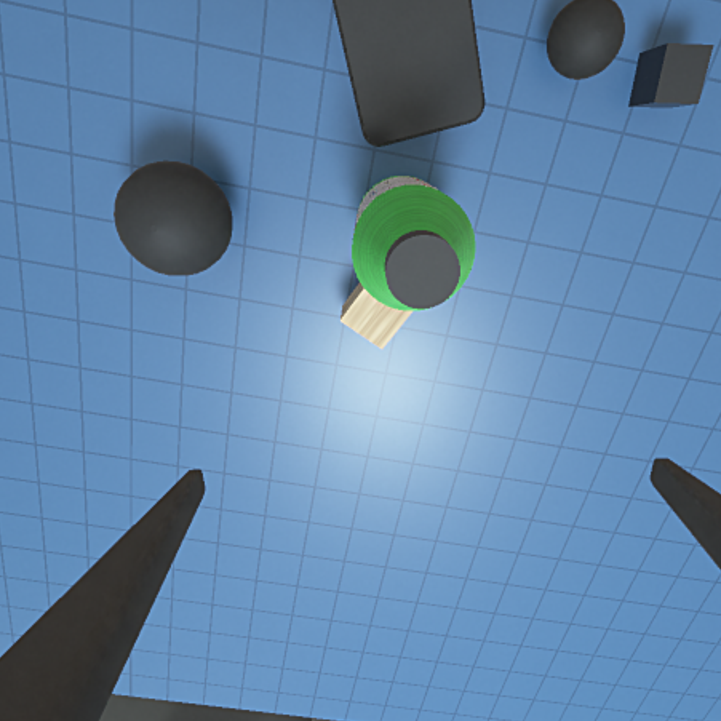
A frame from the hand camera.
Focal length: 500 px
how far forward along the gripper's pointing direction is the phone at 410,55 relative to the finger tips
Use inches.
about 9.7 in

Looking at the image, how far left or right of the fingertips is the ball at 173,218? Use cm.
left 11.9 cm

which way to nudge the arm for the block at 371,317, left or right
left

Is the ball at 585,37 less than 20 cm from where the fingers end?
no

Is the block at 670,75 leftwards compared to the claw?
no

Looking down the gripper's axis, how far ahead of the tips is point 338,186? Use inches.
about 10.0 in

